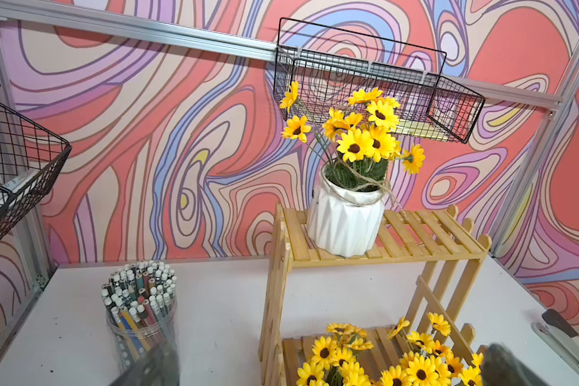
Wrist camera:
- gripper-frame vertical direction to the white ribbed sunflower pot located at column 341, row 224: down
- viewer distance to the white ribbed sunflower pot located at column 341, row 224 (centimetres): 34.9
